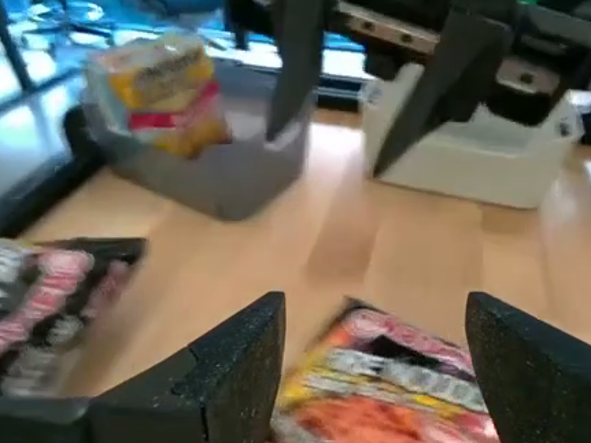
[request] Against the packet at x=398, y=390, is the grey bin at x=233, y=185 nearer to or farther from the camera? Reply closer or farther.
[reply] farther
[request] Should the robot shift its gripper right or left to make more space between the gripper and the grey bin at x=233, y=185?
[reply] right
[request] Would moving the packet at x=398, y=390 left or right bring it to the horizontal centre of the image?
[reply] left
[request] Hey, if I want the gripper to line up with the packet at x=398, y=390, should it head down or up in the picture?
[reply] down
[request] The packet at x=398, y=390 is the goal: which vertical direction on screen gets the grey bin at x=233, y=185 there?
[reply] down
